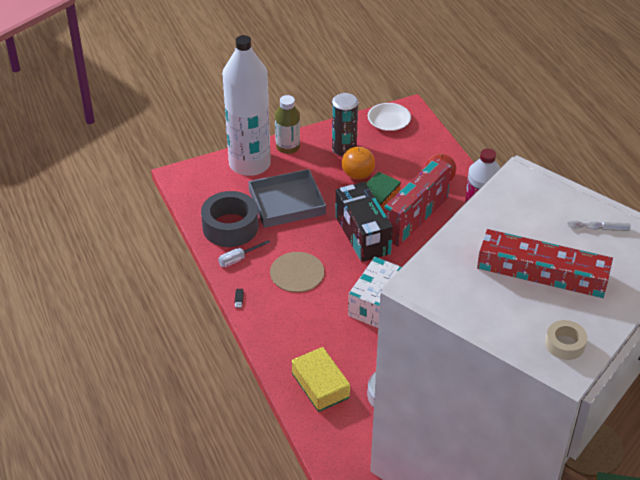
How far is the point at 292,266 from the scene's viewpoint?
7.433 feet

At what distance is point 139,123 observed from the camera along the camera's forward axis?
3630mm

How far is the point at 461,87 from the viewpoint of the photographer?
12.335ft

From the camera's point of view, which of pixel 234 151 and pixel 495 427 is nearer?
pixel 495 427

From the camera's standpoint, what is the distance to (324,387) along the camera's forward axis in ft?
6.61

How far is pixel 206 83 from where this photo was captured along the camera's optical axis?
3.77 m

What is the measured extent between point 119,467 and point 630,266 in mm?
1490

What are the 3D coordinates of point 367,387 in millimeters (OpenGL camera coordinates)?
(83, -258, -2065)

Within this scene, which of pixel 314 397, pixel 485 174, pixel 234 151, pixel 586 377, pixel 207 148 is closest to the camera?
pixel 586 377

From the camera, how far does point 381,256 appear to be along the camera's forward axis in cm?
228.8

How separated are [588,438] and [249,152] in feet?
3.44

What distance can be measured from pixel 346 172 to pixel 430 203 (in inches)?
7.69

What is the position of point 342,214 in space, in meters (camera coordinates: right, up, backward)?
(0.044, 0.050, -2.315)

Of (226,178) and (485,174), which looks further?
(226,178)

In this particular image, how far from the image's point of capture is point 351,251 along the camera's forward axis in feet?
7.55

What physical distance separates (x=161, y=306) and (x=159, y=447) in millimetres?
446

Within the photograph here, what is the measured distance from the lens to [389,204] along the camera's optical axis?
89.09 inches
